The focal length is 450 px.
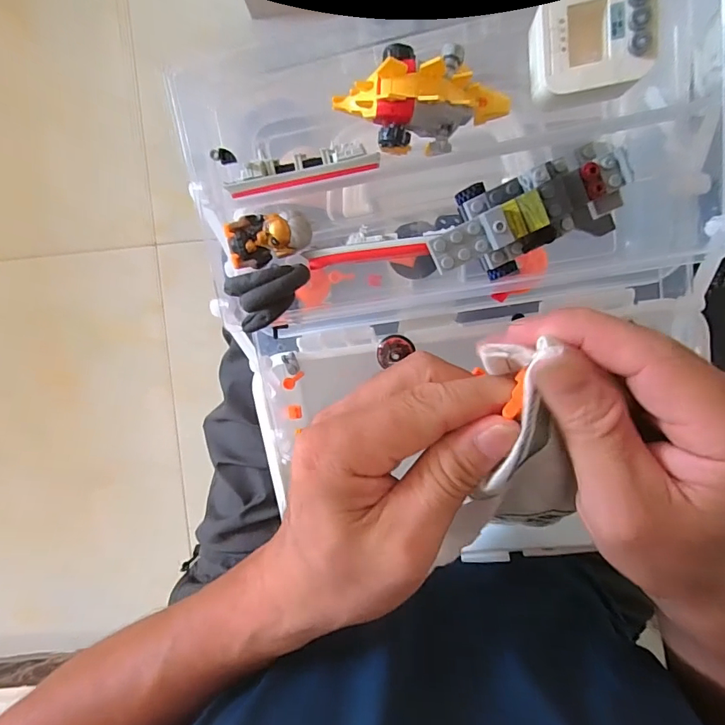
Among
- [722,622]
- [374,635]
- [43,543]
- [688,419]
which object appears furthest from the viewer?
[43,543]

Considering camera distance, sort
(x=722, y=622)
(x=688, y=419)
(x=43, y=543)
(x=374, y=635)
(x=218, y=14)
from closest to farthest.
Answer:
(x=688, y=419) → (x=722, y=622) → (x=374, y=635) → (x=218, y=14) → (x=43, y=543)

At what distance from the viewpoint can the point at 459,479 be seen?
17.9 cm

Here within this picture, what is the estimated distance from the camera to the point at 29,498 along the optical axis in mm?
1062

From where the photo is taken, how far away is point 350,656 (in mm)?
218

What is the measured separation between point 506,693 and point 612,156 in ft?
0.781

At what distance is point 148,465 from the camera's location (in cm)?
113.4

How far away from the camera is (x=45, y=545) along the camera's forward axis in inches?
42.67

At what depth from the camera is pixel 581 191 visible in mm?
192

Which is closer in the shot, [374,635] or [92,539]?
[374,635]

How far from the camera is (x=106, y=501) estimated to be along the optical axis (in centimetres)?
113.5

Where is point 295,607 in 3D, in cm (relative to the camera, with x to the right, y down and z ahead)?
(-2.8, 10.4, 18.9)

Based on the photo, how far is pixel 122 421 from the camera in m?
1.082

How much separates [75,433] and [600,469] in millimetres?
1197

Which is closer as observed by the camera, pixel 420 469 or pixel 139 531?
pixel 420 469

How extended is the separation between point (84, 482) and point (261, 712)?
1132mm

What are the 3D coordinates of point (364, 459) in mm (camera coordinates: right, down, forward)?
(1, 38, 174)

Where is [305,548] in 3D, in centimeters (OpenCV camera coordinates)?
(-2.3, 7.6, 18.2)

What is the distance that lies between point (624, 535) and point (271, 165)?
0.215m

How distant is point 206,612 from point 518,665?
152 mm

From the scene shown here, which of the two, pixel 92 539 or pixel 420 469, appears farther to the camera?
pixel 92 539

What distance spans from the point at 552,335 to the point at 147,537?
126.7 centimetres

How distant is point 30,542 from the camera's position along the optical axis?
1.068m
